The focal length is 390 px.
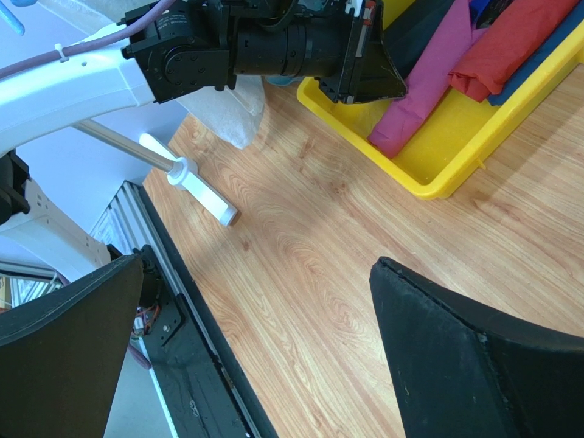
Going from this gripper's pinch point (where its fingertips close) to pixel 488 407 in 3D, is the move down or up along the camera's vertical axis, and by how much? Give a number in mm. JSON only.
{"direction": "down", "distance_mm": 19}

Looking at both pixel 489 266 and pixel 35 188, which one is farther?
pixel 35 188

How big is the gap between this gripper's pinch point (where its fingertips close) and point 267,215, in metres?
0.441

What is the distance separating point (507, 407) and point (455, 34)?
44.9 cm

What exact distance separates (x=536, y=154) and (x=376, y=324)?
0.772 ft

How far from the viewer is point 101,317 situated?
0.109m

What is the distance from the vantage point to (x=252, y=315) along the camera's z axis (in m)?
0.557

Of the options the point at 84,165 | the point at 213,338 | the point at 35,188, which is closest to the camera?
the point at 35,188

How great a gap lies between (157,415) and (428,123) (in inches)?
23.05

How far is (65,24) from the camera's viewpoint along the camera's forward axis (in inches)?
24.50

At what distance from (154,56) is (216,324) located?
16.04 inches

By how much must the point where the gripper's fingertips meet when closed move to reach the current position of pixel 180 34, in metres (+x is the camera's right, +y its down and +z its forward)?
(-0.078, -0.169, 0.167)

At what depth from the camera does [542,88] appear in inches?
14.96

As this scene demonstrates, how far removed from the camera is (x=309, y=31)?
364 millimetres

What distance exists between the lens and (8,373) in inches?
2.67

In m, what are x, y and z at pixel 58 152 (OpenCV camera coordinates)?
(-0.482, -0.138, 0.764)

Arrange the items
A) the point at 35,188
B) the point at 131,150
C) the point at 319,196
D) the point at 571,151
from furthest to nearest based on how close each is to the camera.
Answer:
the point at 131,150
the point at 319,196
the point at 35,188
the point at 571,151

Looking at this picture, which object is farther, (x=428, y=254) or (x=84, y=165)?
(x=84, y=165)

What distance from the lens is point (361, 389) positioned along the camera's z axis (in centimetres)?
44.0

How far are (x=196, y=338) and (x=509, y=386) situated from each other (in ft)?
1.923

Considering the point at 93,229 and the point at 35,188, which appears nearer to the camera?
the point at 35,188

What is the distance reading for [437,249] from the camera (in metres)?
0.432

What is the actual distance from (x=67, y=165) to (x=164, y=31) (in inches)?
23.76

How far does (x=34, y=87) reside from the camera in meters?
0.304

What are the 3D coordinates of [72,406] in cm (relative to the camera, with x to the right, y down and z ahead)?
(-5.4, 4.6, 9.1)

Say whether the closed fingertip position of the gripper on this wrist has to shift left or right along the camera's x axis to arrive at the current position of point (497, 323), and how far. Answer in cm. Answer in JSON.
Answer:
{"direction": "right", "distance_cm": 5.7}

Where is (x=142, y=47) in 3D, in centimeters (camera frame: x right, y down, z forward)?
(-12.3, -14.1, 31.0)
